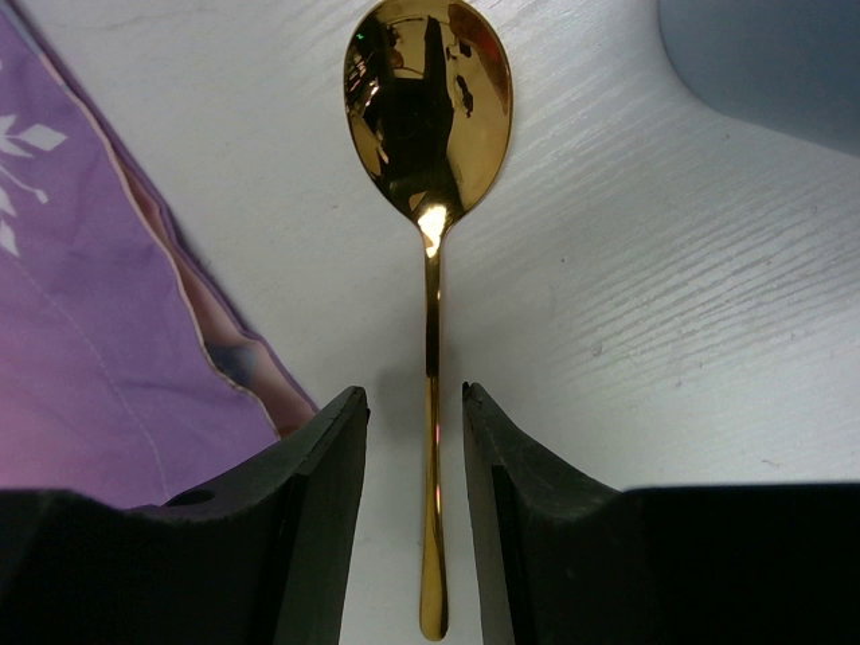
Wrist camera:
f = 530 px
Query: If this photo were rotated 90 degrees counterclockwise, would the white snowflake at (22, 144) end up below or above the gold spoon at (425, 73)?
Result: Below
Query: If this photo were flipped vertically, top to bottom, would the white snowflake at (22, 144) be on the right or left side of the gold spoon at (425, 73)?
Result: Left
